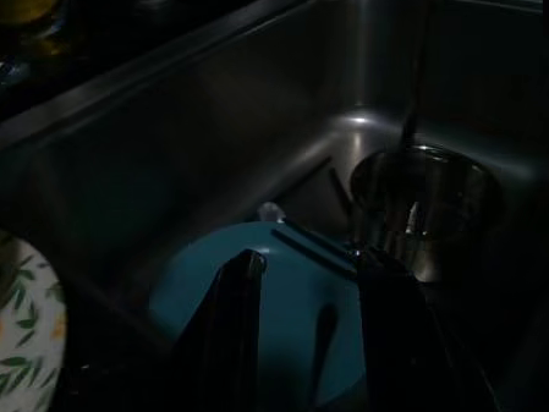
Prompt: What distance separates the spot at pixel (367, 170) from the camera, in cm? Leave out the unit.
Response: 49.1

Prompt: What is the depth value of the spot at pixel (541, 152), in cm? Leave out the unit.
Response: 54.7

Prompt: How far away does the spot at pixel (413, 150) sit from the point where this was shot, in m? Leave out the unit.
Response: 0.497

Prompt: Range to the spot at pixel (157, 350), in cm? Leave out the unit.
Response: 19.8

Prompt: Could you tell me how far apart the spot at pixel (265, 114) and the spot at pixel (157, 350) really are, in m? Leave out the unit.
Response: 0.388

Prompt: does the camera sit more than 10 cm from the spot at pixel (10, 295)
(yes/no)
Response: yes

